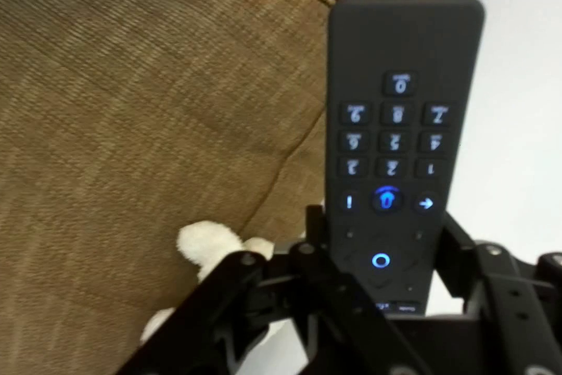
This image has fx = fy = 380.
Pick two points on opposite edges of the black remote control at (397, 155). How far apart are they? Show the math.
Real size ≈ 4.5 cm
Opposite edges: (326, 153), (456, 158)
Apparent size = √((456 - 326)² + (158 - 153)²) = 130 px
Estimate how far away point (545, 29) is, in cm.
40.4
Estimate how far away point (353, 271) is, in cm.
15.7
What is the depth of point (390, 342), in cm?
7.5
